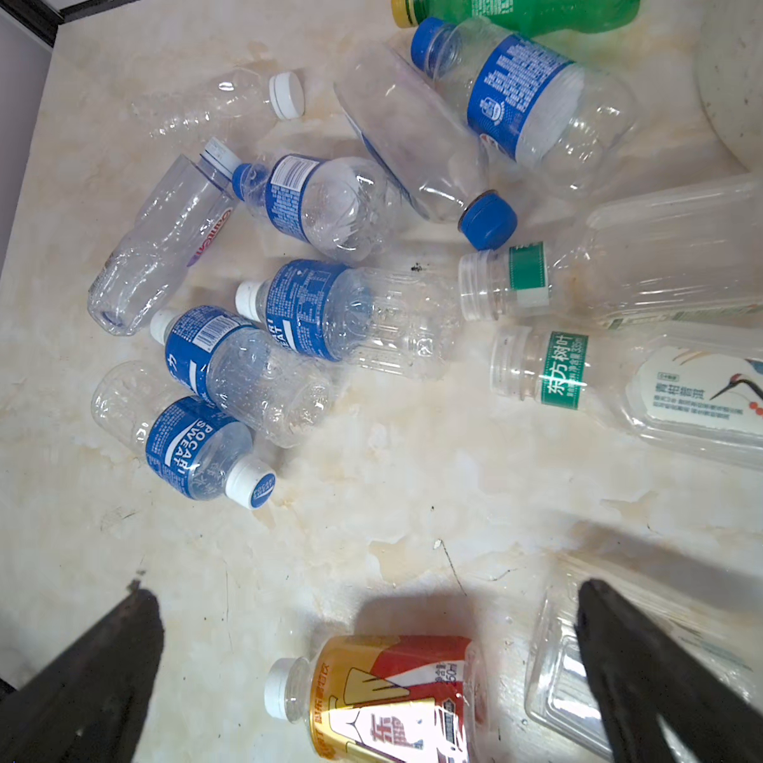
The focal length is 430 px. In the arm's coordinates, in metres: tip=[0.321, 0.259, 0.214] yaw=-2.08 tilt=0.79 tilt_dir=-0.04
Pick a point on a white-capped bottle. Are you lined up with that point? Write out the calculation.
White-capped bottle: pixel (196, 446)
Going straight down, the gripper lands at: (491, 511)
Offset right in the picture ≈ -0.186 m
Offset up in the picture ≈ 0.040 m
Picture right, in the arm's axes = (cos(yaw), sin(yaw)) = (cos(-2.08), sin(-2.08)) = (-0.487, -0.873)
Picture up, in the arm's axes = (-sin(yaw), cos(yaw)) = (0.873, -0.487)
Move = offset right × picture right + offset up × picture up = -0.186 × (-0.487, -0.873) + 0.040 × (0.873, -0.487) = (0.126, 0.143) m
New position = tip + move = (0.321, 0.259) + (0.126, 0.143) = (0.447, 0.402) m
Length of the move = √(0.126² + 0.143²) = 0.191 m
Lined up (within 0.02 m)? 0.191 ≥ 0.02, so no
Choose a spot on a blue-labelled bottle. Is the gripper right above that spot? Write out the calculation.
Blue-labelled bottle: pixel (557, 112)
Going straight down, the gripper lands at: (491, 511)
Offset right in the picture ≈ 0.058 m
Offset up in the picture ≈ 0.206 m
Picture right, in the arm's axes = (cos(yaw), sin(yaw)) = (cos(-2.08), sin(-2.08)) = (-0.487, -0.873)
Picture up, in the arm's axes = (-sin(yaw), cos(yaw)) = (0.873, -0.487)
Move = offset right × picture right + offset up × picture up = 0.058 × (-0.487, -0.873) + 0.206 × (0.873, -0.487) = (0.152, -0.151) m
New position = tip + move = (0.321, 0.259) + (0.152, -0.151) = (0.473, 0.108) m
Length of the move = √(0.152² + (-0.151)²) = 0.214 m
Lined up (within 0.02 m)? 0.214 ≥ 0.02, so no
